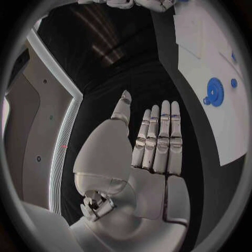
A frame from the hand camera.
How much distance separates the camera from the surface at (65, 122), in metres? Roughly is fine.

1.30 m.

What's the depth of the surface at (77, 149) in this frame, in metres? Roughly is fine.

1.15 m.

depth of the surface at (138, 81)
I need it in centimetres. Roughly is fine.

108 cm.

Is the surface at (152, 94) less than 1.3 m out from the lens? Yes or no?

Yes.

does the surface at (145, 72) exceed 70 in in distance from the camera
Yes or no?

No.

